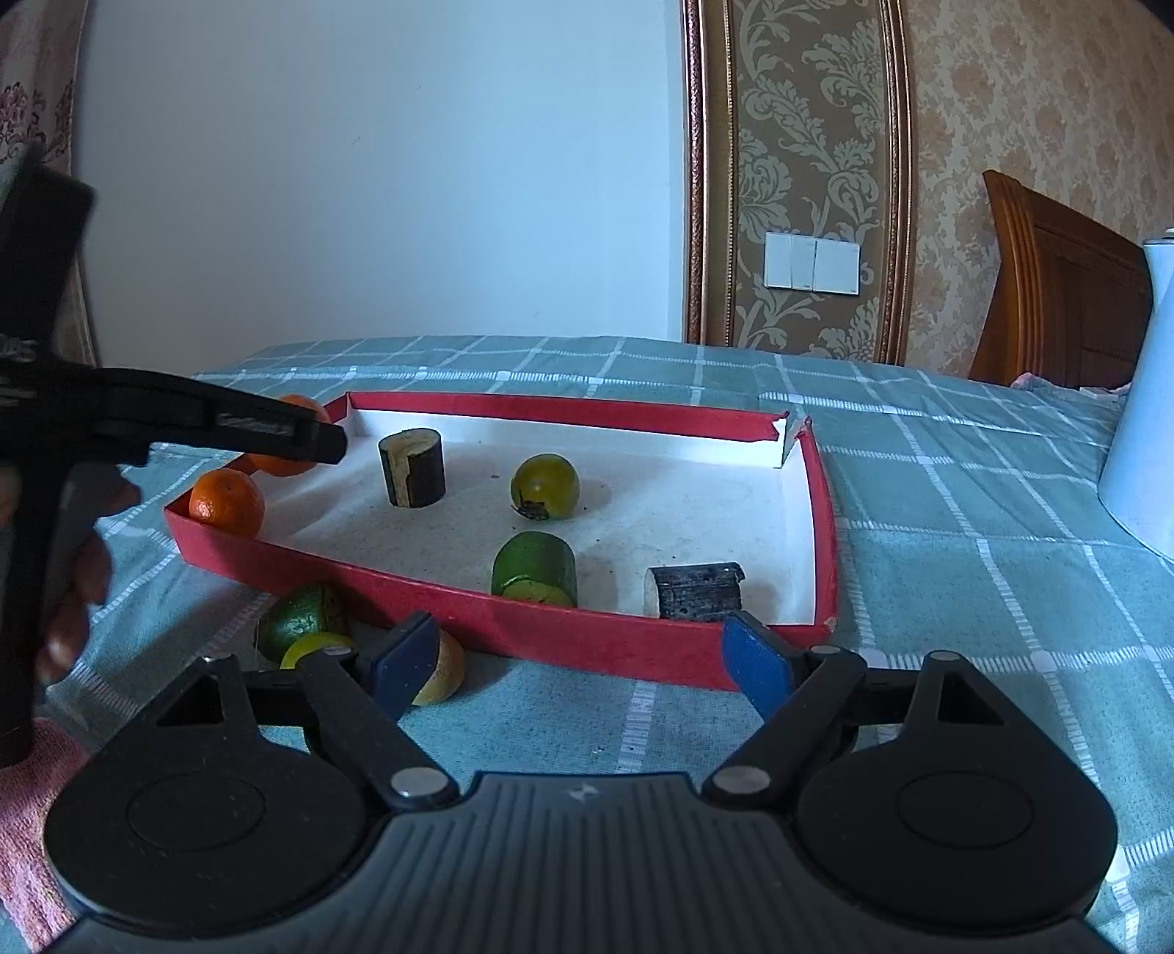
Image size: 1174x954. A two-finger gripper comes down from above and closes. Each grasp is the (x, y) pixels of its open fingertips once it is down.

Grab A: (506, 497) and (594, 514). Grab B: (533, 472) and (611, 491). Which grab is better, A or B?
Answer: A

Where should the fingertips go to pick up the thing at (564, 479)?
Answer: [[502, 515], [589, 502]]

